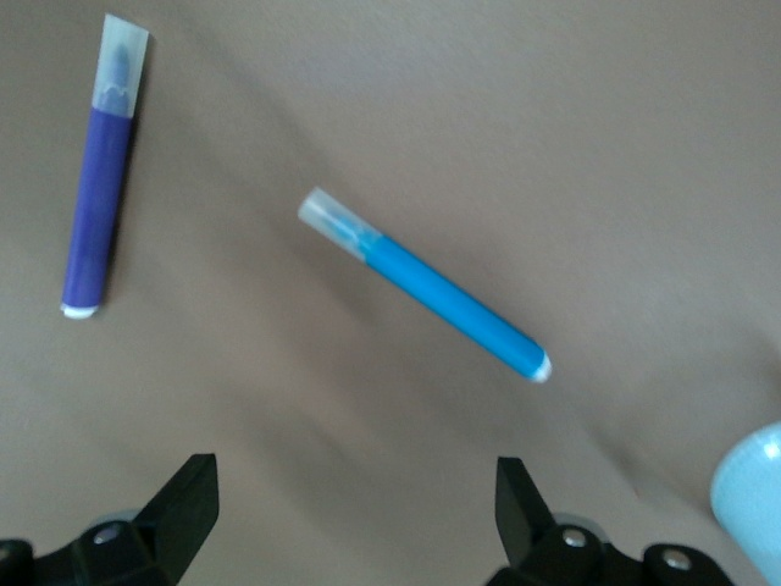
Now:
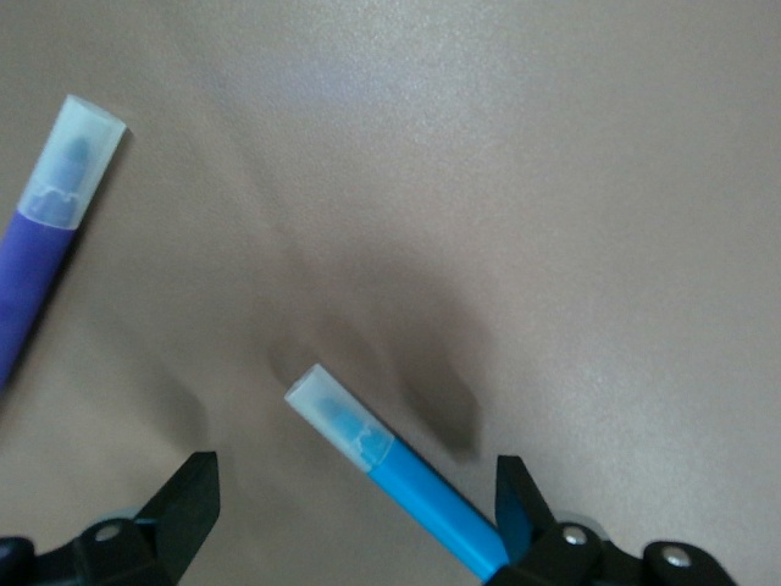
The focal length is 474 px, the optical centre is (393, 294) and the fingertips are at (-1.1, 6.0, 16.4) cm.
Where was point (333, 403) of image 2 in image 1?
[332, 213]
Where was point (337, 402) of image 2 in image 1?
[335, 212]
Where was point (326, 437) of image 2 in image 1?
[332, 239]
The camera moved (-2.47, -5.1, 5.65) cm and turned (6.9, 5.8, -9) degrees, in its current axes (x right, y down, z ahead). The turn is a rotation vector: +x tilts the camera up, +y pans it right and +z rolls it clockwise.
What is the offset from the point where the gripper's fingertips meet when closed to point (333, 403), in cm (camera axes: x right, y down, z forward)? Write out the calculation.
In image 1: (332, 213)
Lens distortion: small
Without the rotation = (332, 213) rotated by (-6.9, -5.8, 9) degrees = (293, 257)
Disparity in y = 257 − 403 = -146 px
Pixels from centre = 257 − 294 = -37 px
Depth = (focal length × move down − pixels from centre × move ahead) / disparity = (474 × (-5.1) − (-37) × 5.65) / (-146) = (-2417.4 − (-209.05)) / (-146) = -2208.35 / (-146) = 15.1 cm
Right of the camera = (x − centre x) × depth / focal length = (333 − 393) × 15.1 / 474 = -1.9 cm
Down from the camera = (y − centre y) × depth / focal length = (403 − 294) × 15.1 / 474 = 3.5 cm
From the fingertips = (right, down, depth) − fingertips = (-1.9, 3.5, 15.1) − (-1.1, 6.0, 16.4) = (-0.8, -2.5, -1.3) cm
Is that point where the fingertips would close? no
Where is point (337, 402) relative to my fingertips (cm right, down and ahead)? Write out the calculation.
In image 1: (335, 212)
Lens distortion: small
Without the rotation = (335, 212) rotated by (-6.9, -5.8, 9) degrees = (296, 257)
Disparity in y = 257 − 402 = -145 px
Pixels from centre = 257 − 294 = -37 px
Depth = (focal length × move down − pixels from centre × move ahead) / disparity = (474 × (-5.1) − (-37) × 5.65) / (-145) = (-2417.4 − (-209.05)) / (-145) = -2208.35 / (-145) = 15.2 cm
Right of the camera = (x − centre x) × depth / focal length = (337 − 393) × 15.2 / 474 = -1.8 cm
Down from the camera = (y − centre y) × depth / focal length = (402 − 294) × 15.2 / 474 = 3.5 cm
From the fingertips = (right, down, depth) − fingertips = (-1.8, 3.5, 15.2) − (-1.1, 6.0, 16.4) = (-0.7, -2.5, -1.2) cm
Is that point where the fingertips would close? no
